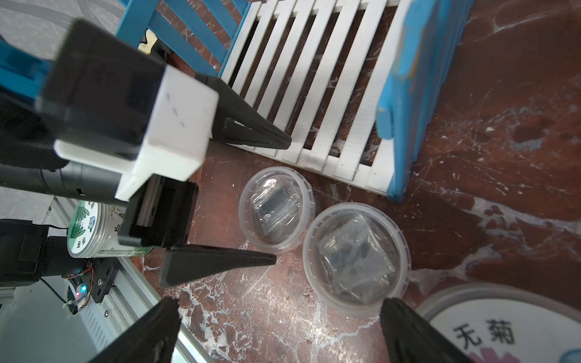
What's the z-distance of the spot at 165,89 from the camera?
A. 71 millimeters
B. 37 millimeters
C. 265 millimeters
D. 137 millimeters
A.
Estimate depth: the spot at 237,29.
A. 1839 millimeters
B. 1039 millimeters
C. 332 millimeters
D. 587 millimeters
C.
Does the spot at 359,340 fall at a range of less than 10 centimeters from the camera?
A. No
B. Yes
A.
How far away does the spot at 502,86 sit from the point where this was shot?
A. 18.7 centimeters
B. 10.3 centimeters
A.
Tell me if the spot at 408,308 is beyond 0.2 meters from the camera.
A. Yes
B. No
B.
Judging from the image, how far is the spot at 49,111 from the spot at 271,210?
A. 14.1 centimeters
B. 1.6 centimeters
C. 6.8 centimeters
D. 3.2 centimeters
A.
